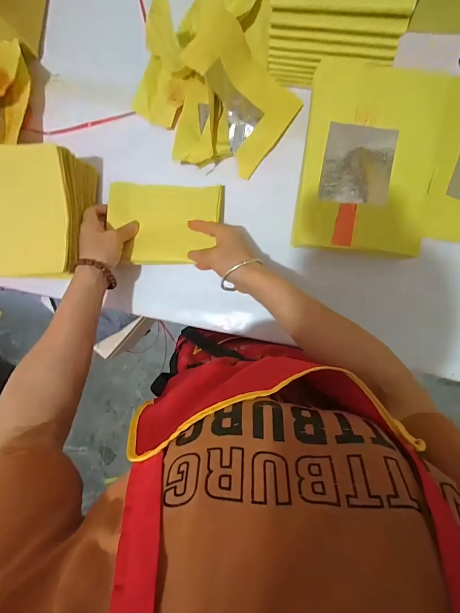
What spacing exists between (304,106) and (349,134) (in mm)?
99

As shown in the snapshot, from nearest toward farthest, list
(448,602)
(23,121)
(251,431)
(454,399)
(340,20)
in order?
(448,602)
(251,431)
(340,20)
(23,121)
(454,399)

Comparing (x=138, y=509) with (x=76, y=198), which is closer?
(x=138, y=509)

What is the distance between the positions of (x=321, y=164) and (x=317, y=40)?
0.496 ft

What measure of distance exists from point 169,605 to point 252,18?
621 mm

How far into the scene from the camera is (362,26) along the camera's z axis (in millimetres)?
385

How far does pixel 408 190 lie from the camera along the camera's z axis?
406mm

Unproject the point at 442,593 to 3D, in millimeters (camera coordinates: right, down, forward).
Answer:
(96, 130, 138)

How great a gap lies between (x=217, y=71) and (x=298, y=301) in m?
0.324

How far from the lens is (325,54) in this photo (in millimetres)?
410

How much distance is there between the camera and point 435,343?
466 millimetres

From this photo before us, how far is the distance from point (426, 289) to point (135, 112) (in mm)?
513

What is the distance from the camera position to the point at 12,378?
33.1 centimetres

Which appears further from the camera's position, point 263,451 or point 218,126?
point 218,126

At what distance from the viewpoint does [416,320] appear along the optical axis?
1.575 feet

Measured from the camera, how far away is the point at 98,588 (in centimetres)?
15.7

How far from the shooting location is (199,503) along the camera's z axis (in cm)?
17.2

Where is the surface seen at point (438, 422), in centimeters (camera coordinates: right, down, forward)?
(17.6, 9.8, 26.1)

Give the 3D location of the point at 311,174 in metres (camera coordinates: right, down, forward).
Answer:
(0.110, -0.176, 0.424)

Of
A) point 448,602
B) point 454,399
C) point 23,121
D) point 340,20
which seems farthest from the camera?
point 454,399

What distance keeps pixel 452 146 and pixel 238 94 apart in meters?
0.305

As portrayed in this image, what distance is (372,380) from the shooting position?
292 millimetres

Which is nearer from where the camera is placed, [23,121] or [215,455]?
[215,455]
